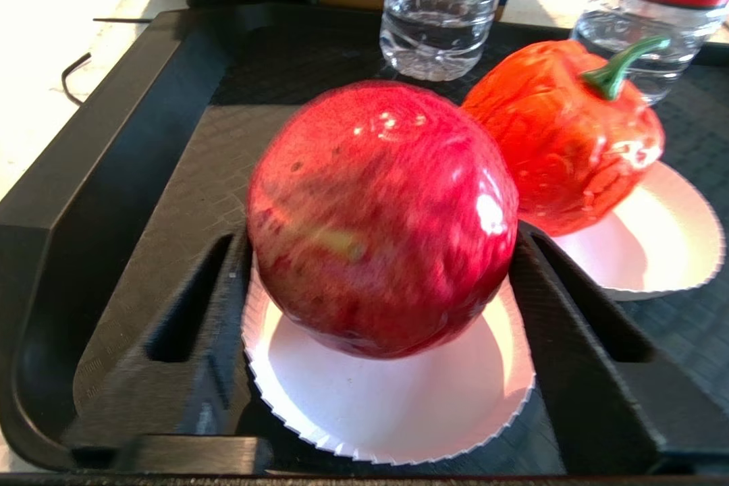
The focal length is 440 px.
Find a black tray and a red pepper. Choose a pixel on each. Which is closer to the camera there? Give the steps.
Black tray: pixel (112, 168), depth ~ 17.5 cm
Red pepper: pixel (559, 135), depth ~ 15.1 cm
Depths: 15.1 < 17.5
Closer: red pepper
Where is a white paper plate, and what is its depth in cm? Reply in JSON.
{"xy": [383, 405], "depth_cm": 13.7}
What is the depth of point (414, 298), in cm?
8.7
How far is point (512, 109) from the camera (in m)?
0.159
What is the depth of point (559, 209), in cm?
16.4
